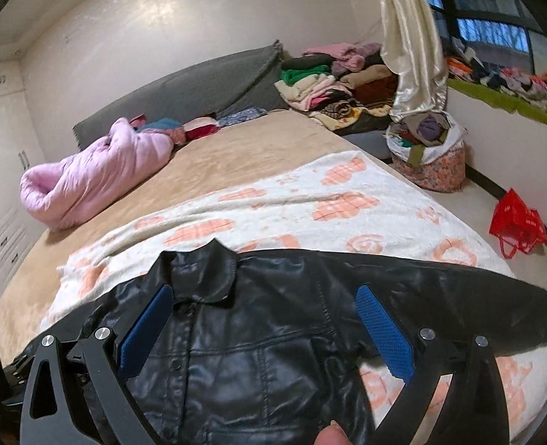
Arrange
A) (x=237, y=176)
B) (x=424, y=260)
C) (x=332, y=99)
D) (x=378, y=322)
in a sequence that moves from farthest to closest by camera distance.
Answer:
(x=332, y=99) > (x=237, y=176) > (x=424, y=260) > (x=378, y=322)

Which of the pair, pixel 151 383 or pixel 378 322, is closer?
pixel 378 322

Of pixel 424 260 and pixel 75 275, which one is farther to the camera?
pixel 75 275

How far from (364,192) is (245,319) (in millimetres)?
365

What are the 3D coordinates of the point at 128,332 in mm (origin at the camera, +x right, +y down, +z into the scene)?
(-55, 42, 66)

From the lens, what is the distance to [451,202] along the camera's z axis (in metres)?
1.05

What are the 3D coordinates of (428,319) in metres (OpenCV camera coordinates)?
(0.178, 0.111, 0.196)

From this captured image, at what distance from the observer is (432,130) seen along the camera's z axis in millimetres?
1020

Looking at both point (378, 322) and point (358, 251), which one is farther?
point (358, 251)

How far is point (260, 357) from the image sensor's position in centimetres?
23.6

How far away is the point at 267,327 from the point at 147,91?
84.01 inches

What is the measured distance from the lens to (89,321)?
0.29 metres

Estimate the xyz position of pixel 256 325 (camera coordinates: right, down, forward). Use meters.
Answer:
(-0.021, 0.134, 0.273)

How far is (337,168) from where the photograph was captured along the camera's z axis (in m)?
0.59

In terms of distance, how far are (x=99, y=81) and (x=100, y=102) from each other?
0.801ft

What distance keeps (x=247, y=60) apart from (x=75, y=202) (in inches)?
66.43

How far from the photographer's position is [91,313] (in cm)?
29.9

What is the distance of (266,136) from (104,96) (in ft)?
6.15

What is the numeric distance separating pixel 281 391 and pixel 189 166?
3.202 feet

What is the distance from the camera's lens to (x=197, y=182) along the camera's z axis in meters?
0.78

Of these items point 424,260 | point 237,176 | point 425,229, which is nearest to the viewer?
point 424,260

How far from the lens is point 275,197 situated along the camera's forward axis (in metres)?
0.54

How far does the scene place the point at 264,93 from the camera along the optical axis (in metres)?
1.70
